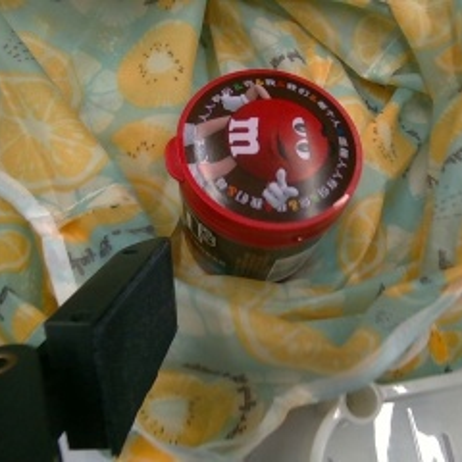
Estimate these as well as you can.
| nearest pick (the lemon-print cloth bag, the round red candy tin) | The round red candy tin. |
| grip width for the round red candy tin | 59 mm. |
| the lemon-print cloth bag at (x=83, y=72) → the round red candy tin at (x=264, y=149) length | 121 mm. |
